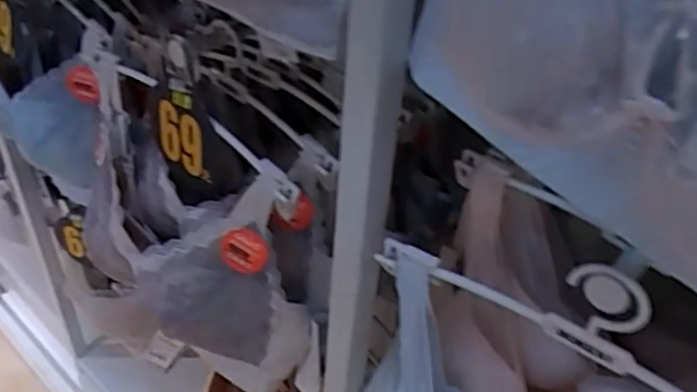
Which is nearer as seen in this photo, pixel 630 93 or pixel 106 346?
pixel 630 93

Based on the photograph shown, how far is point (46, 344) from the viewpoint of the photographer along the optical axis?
5.167ft

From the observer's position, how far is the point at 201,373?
1.11m

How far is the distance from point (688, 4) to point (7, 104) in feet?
2.39

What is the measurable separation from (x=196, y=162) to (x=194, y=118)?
0.04 meters

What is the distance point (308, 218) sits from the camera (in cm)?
54.4

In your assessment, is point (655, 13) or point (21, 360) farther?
point (21, 360)

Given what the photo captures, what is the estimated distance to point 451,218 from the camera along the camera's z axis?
0.69m

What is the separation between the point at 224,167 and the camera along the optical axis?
62.9 centimetres

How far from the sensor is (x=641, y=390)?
0.46m

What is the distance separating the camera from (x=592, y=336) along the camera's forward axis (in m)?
0.36

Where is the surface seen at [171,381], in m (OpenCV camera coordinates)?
(-0.323, 0.338, 1.159)

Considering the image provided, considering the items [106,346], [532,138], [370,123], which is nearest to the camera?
[532,138]

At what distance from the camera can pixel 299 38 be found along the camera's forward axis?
43.1 cm

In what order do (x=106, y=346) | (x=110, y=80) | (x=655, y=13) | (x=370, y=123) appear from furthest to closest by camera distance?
(x=106, y=346) → (x=110, y=80) → (x=370, y=123) → (x=655, y=13)

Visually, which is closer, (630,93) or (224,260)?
(630,93)

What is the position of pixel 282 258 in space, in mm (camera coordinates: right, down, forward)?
(-60, 56, 575)

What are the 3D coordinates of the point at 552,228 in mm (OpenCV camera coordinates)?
(144, 24, 466)

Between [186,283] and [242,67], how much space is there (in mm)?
202

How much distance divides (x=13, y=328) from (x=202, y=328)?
53.85 inches

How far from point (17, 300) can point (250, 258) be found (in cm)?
141.5

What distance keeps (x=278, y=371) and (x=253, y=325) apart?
0.06 m

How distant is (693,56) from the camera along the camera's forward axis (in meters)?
0.23
